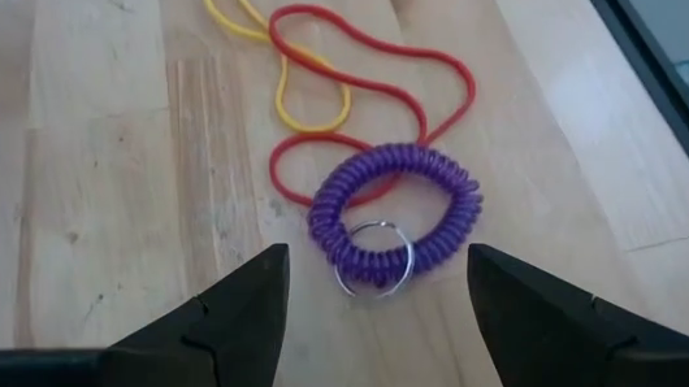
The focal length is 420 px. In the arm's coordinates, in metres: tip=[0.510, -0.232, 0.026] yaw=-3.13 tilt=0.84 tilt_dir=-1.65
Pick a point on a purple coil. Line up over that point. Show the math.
Purple coil: pixel (395, 212)
Going straight down, the gripper lands at: (367, 273)
Offset right in the image ≈ 0.012 m
Offset up in the image ≈ 0.023 m
Image right, in the arm's axes = (cos(yaw), sin(yaw)) = (cos(-3.13), sin(-3.13)) = (-1.000, -0.012)
Image up, in the arm's axes = (-sin(yaw), cos(yaw)) = (0.012, -1.000)
Move = offset right × image right + offset up × image up = 0.012 × (-1.000, -0.012) + 0.023 × (0.012, -1.000) = (-0.012, -0.023) m
Goal = tip + move = (0.510, -0.232) + (-0.012, -0.023) = (0.498, -0.255) m
Distance to move = √((-0.012)² + (-0.023)²) = 0.026 m
Lined up to begin with (within 0.02 m)? 0.026 ≥ 0.02, so no
